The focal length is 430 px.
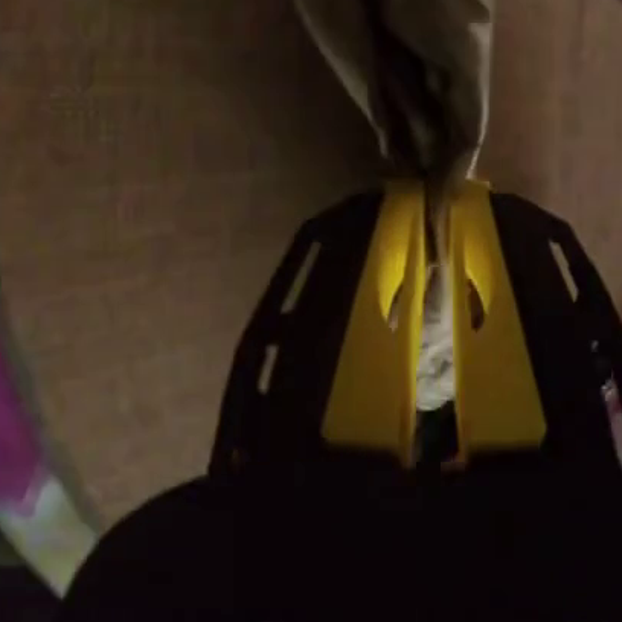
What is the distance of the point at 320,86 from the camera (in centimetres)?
32.7

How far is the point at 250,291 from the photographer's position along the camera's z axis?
0.370 m

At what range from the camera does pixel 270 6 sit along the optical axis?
0.275m

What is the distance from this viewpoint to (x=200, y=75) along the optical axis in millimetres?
277

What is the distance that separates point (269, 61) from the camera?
297mm

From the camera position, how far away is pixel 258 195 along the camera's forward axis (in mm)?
340

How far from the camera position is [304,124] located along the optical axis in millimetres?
335

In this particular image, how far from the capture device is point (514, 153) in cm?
53.0
